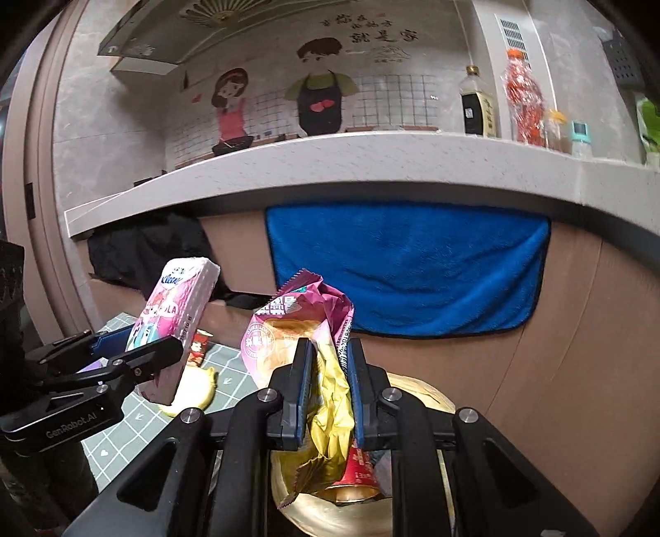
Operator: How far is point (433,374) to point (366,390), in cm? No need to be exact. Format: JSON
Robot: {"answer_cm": 31}
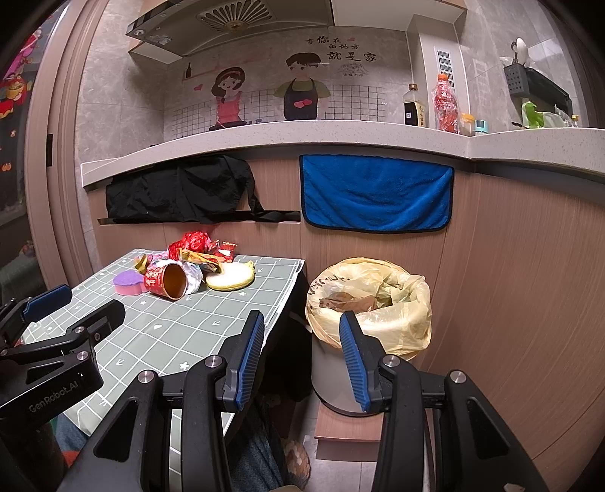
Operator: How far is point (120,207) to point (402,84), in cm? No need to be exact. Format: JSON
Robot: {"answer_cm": 129}
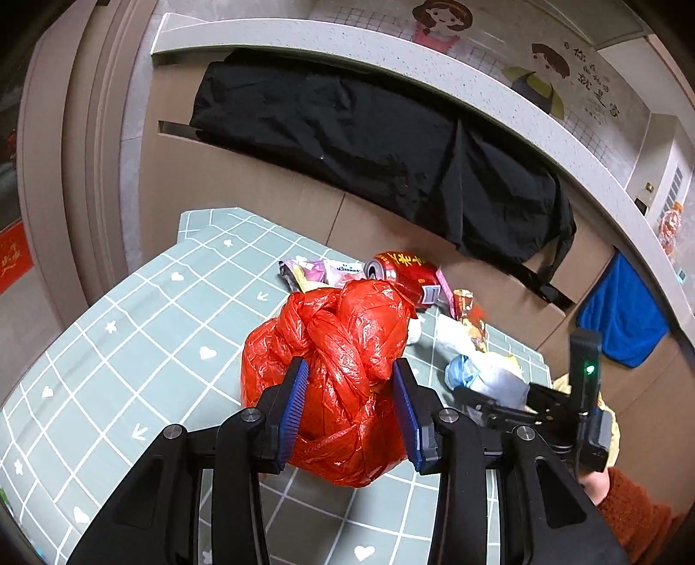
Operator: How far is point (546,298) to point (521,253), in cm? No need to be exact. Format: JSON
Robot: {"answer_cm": 11}
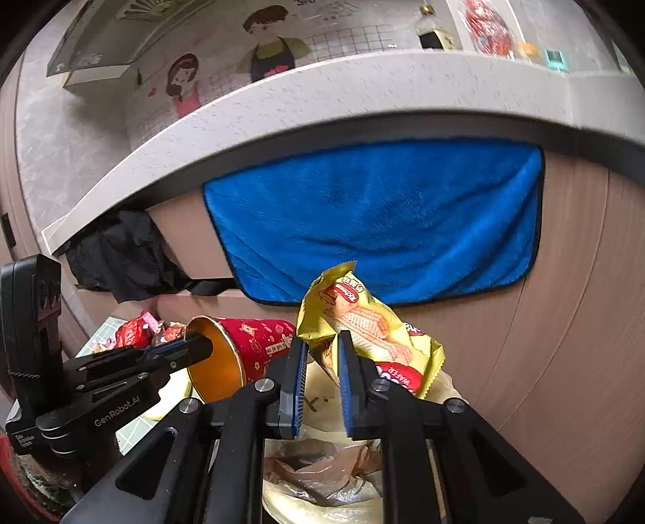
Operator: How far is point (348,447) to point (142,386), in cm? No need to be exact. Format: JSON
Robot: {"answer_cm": 22}
